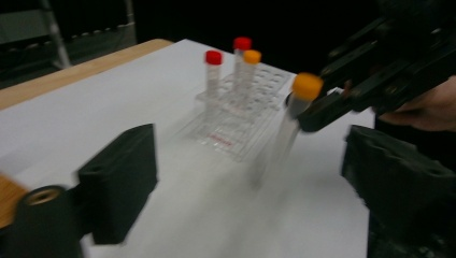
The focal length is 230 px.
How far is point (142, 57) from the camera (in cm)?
53.0
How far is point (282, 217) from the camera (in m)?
0.26
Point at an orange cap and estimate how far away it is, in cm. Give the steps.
Location: (308, 83)
Opposite edges: (303, 99), (311, 73)
Apparent size = √((311 - 303)² + (99 - 73)²) = 27 px
True size ≈ 2.2 cm
Distance = focal length × true size / apparent size = 230 × 2.2 / 27 = 18.7 cm
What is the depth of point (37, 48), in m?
1.78
